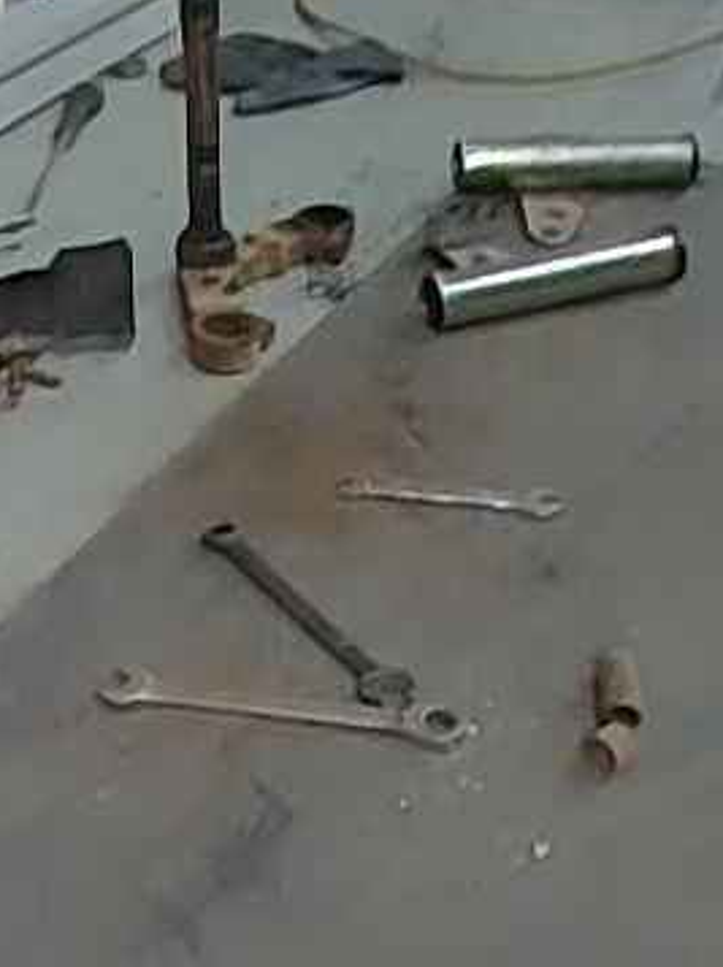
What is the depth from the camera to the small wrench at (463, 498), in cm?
83.9
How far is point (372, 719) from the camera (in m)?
0.70
